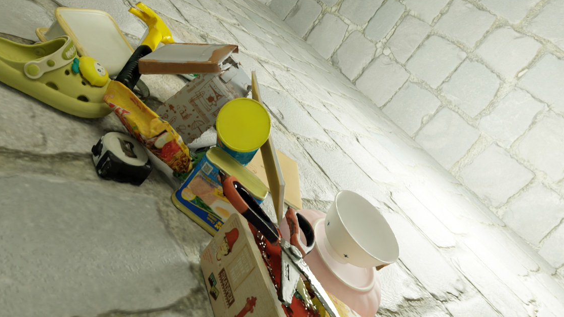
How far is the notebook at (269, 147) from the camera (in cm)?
73.5
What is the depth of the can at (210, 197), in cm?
61.4
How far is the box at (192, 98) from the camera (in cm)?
77.0
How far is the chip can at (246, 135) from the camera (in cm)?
69.5
